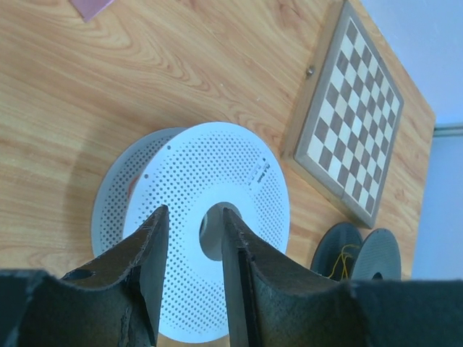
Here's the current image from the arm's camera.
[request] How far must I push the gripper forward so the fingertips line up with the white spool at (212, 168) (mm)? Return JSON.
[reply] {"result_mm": 98}
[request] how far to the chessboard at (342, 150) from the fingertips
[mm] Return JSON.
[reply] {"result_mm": 420}
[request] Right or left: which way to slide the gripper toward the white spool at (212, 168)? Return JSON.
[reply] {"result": "right"}
